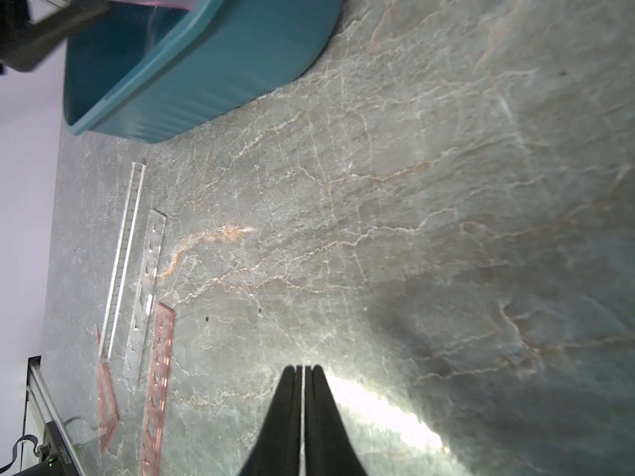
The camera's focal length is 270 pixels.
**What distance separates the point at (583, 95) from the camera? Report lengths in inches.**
3.4 inches

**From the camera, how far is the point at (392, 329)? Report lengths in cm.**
11.6 centimetres

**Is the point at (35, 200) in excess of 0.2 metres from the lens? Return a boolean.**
true

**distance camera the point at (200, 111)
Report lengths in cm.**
17.2 centimetres

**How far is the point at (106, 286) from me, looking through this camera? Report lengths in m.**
0.302 metres

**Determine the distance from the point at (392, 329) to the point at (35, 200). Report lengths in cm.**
70.5 centimetres

